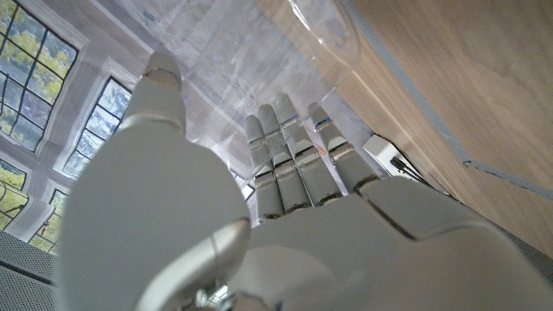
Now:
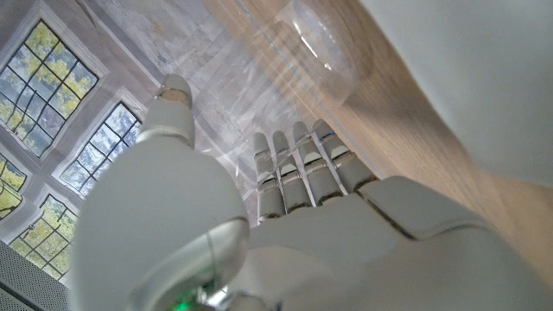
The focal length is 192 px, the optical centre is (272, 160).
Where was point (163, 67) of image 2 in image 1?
[153, 28]
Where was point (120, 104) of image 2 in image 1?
[111, 79]
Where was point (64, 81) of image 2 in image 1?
[38, 59]
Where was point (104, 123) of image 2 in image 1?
[97, 105]
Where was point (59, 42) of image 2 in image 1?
[18, 8]
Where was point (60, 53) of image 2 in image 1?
[23, 23]
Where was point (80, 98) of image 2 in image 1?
[62, 77]
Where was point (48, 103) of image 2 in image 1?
[27, 88]
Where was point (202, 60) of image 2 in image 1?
[198, 12]
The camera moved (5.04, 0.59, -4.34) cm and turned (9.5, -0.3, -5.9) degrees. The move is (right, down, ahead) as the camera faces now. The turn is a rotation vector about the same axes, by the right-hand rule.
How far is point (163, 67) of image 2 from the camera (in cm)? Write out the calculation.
Match in image 1: (153, 28)
Lens distortion: small, but non-square pixels can throw off triangulation
Depth ≈ 47.1 cm
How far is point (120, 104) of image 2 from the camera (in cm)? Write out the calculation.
Match in image 1: (111, 79)
Lens distortion: small, but non-square pixels can throw off triangulation
Depth ≈ 47.9 cm
